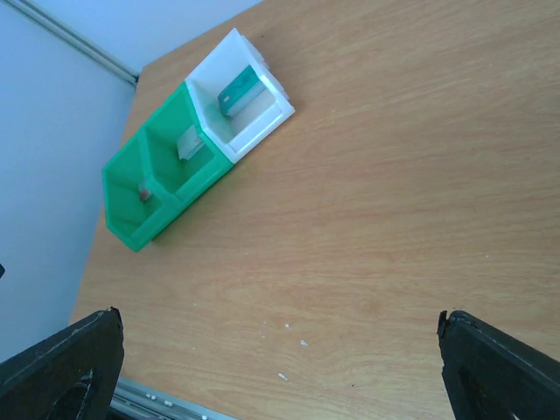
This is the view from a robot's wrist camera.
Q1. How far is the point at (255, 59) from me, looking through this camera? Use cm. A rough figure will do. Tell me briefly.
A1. The point at (255, 59) sits about 48 centimetres away.

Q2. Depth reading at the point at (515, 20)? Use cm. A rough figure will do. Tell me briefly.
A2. It's roughly 37 centimetres from the lens.

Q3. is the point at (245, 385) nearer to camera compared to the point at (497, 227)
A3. no

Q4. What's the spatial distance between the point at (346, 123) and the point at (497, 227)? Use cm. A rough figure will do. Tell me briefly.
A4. Around 22 centimetres, point to point.

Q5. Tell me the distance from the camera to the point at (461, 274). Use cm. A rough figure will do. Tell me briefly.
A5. It's roughly 32 centimetres from the lens.

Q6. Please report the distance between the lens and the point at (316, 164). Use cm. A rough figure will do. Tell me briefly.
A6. 46 centimetres, roughly.

